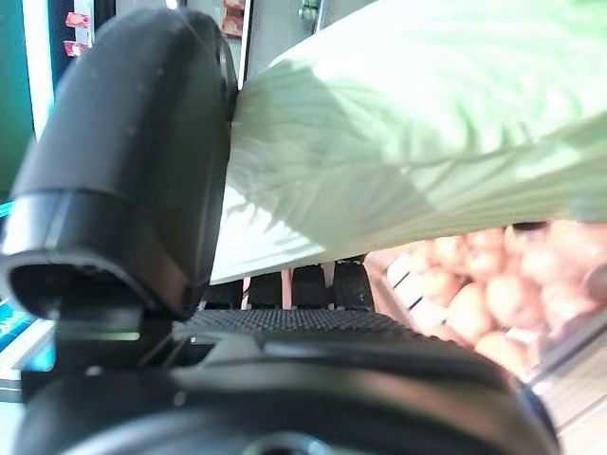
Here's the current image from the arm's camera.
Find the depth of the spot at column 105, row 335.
5.1 cm.
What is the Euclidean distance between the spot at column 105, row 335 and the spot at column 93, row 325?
0.3 cm.
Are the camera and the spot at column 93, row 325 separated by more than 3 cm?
Yes.
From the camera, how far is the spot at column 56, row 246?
4.4 cm.
